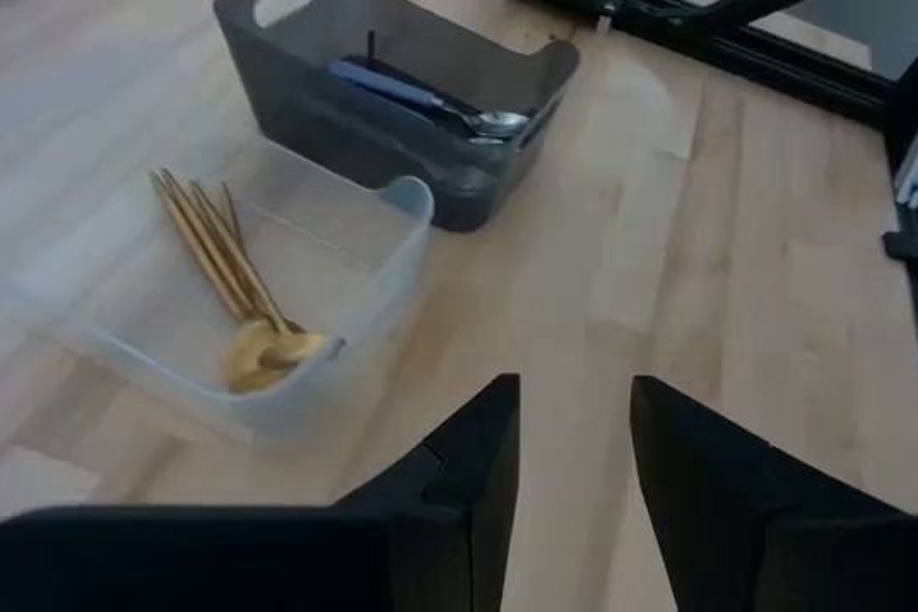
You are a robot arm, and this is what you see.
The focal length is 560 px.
Robot, how far are your fingertips from the spoon located at (x=498, y=123)?
Answer: 338 mm
